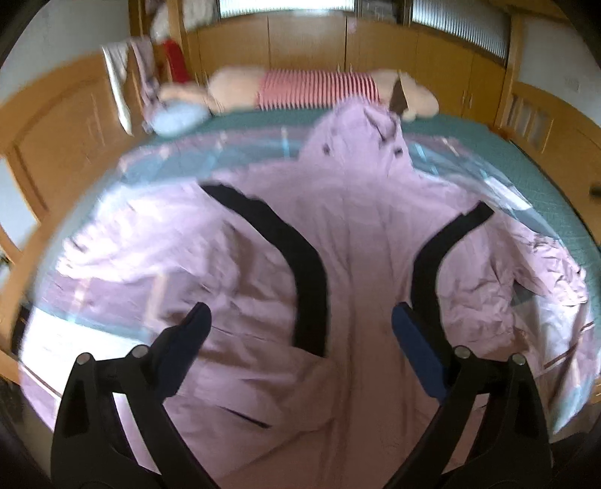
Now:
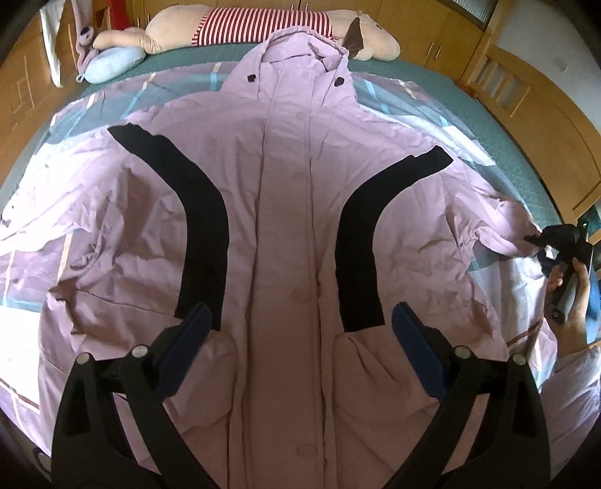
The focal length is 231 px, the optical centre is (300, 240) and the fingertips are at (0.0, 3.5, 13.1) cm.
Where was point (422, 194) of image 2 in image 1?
[471, 246]
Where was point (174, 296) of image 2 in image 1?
[290, 331]
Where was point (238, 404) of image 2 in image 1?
[339, 413]
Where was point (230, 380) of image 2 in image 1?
[334, 394]
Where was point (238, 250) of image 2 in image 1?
[337, 296]
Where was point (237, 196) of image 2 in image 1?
[331, 254]
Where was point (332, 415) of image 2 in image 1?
[411, 419]
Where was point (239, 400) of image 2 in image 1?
[340, 409]
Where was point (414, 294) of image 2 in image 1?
[469, 325]
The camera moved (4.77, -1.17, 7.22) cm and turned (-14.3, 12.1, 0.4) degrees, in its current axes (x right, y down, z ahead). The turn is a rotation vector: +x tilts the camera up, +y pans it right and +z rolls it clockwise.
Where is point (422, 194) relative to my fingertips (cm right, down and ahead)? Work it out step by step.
Same point in image 1: (471, 246)
Lens distortion: too large to triangulate
Estimated depth ≈ 29.7 cm
Right of the camera ≈ 17.7 cm
Down from the camera ≈ -6.6 cm
Offset = (right, down, depth) - fingertips = (17.7, -6.6, 29.7) - (0.0, 3.5, 13.1) = (17.7, -10.1, 16.6) cm
If I closed now, would that point be between the fingertips? no
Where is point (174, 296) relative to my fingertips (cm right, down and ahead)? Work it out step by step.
Same point in image 1: (290, 331)
Lens distortion: too large to triangulate
Estimated depth ≈ 18.3 cm
Right of the camera ≈ -11.4 cm
Down from the camera ≈ 5.1 cm
Offset = (right, down, depth) - fingertips = (-11.4, 5.1, 18.3) - (0.0, 3.5, 13.1) = (-11.4, 1.6, 5.2) cm
If I closed now, would that point be between the fingertips? no
